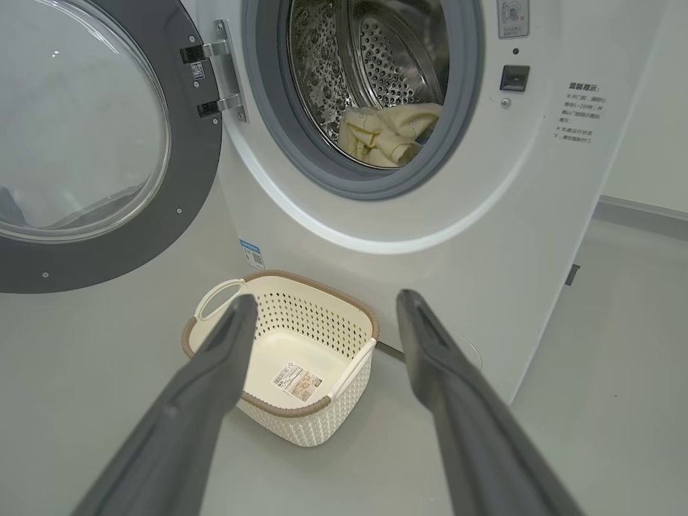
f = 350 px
Q: Is the cream-yellow clothes seen at (389,132) farther from the camera than the washing machine seen at (429,237), or is it the other way around?
A: cream-yellow clothes
Q: Is the spot at pixel (174,140) farther from the camera than the spot at pixel (333,269), or is it the other way around?
A: spot at pixel (333,269)
Q: Is the spot at pixel (256,371) farther from the camera than the spot at pixel (671,280), or is it the other way around?
A: spot at pixel (671,280)
